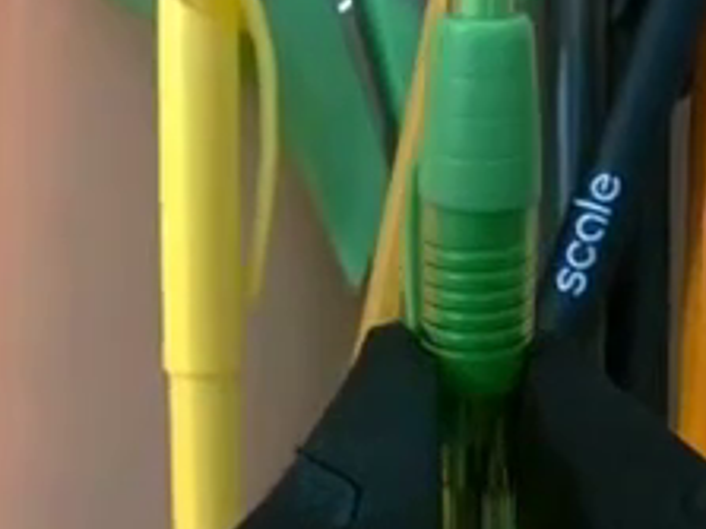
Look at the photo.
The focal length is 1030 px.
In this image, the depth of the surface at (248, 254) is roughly 148 mm.
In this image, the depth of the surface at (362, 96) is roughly 150 mm.
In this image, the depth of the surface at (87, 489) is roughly 163 mm.
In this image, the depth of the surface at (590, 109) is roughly 151 mm.
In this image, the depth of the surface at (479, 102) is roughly 91 mm.
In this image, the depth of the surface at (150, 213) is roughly 163 mm.
